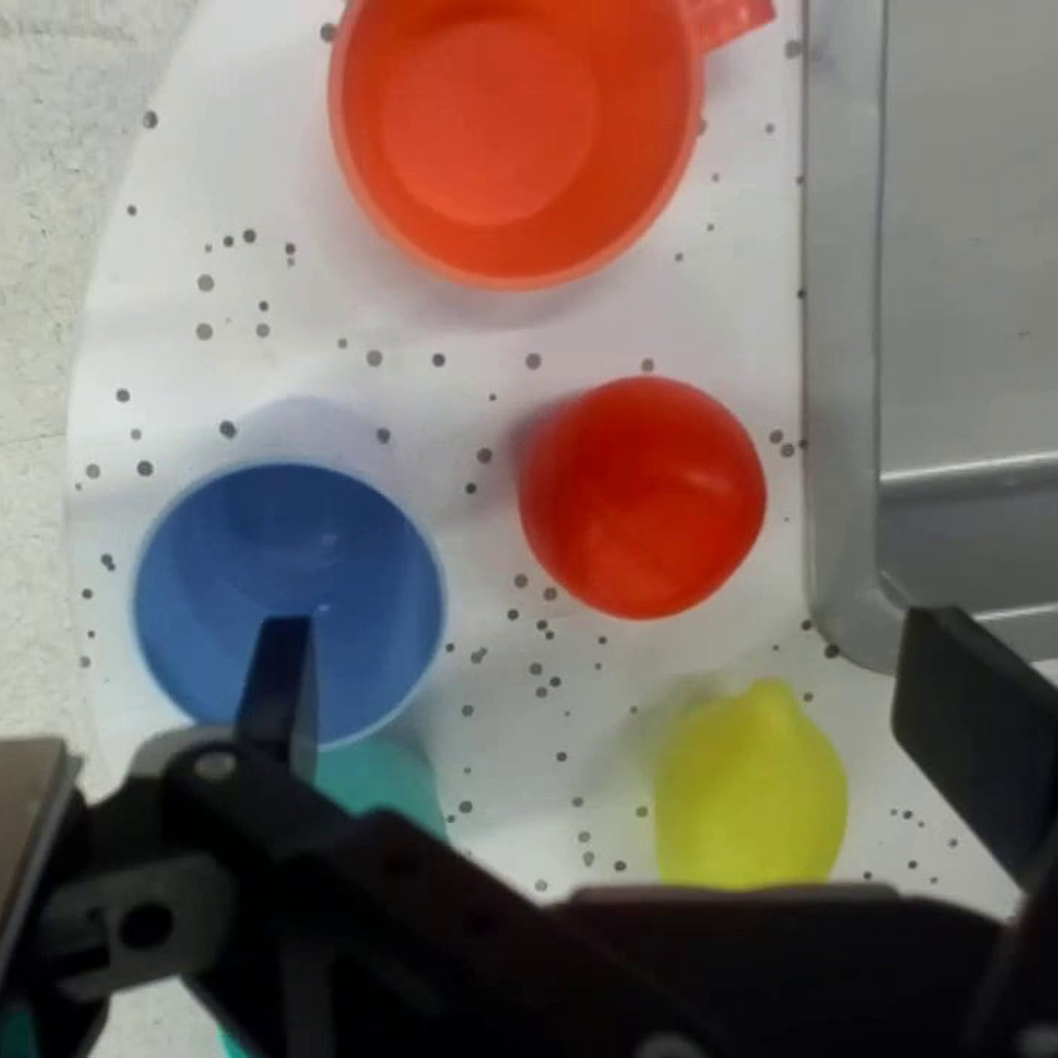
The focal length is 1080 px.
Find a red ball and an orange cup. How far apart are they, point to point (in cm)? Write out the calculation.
Red ball: at (644, 498), depth ≈ 19.3 cm
Orange cup: at (509, 141), depth ≈ 20.4 cm
Offset in the image plane ≈ 7.2 cm
Depth offset = 20.4 - 19.3 = 1.1 cm
Straight-line distance = √(offset in the image plane² + depth offset²) = √(7.2² + 1.1²) = 7.3 cm
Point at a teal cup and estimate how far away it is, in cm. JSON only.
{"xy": [387, 781], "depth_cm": 22.2}
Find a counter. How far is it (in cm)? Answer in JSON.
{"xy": [603, 329], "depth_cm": 21.6}
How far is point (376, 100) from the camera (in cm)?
19.2
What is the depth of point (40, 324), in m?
0.77
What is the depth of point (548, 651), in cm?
23.6
